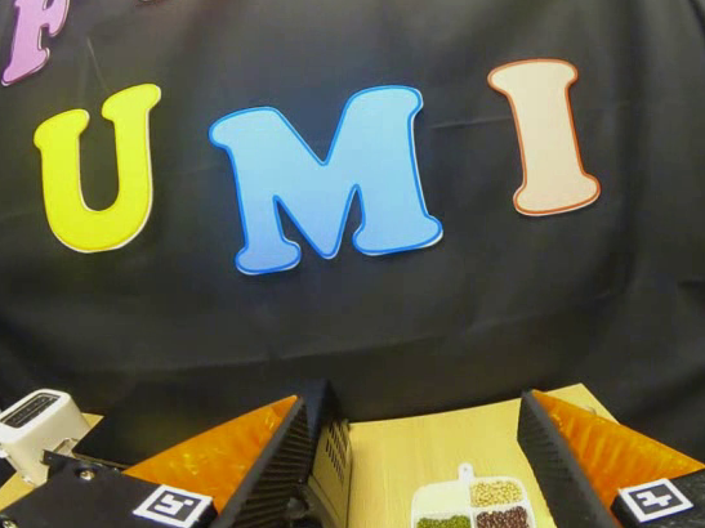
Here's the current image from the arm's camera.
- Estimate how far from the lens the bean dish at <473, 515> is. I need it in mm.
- 418 mm from the camera.
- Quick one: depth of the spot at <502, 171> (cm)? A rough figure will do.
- That's 61 cm.
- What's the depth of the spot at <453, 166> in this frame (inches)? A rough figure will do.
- I'd say 24 in.
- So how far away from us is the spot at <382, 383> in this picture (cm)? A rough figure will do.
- It's about 70 cm away.
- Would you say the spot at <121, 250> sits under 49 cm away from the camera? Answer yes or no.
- no
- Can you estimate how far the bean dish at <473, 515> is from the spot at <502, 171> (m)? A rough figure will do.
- It's about 0.57 m.
